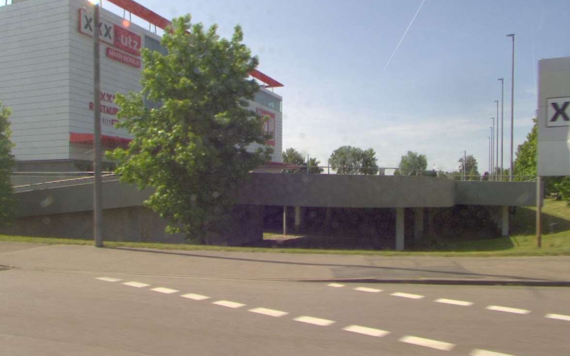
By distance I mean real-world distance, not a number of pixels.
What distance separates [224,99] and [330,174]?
201 inches

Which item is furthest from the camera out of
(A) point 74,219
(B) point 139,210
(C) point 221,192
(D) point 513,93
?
(D) point 513,93

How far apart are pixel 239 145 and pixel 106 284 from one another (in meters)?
9.55

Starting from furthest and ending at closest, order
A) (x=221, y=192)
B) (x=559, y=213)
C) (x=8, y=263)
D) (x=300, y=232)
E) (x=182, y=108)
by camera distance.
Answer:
1. (x=559, y=213)
2. (x=300, y=232)
3. (x=221, y=192)
4. (x=182, y=108)
5. (x=8, y=263)

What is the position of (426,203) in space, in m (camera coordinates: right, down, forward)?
(6.00, 1.06, 20.56)

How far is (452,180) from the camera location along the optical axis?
2471 cm

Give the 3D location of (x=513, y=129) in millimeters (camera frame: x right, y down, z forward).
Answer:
(19759, -4061, 42493)

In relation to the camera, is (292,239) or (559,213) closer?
(292,239)

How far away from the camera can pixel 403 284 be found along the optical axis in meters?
8.35

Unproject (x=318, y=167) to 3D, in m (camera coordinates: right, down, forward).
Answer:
(1.29, -0.41, 19.04)

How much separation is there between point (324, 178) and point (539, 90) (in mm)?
8582

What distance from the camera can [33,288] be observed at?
766 cm

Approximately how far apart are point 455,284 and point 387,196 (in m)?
11.3

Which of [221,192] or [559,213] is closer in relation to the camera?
[221,192]

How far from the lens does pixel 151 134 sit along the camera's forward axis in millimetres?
17247

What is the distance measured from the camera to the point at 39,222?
2515 centimetres

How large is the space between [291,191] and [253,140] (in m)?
3.11

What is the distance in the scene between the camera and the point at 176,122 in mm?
17267

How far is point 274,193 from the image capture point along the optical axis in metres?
19.3

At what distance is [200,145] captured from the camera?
1495 cm

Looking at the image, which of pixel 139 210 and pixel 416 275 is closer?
pixel 416 275

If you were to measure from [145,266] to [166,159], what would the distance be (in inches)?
255

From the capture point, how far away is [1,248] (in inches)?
478
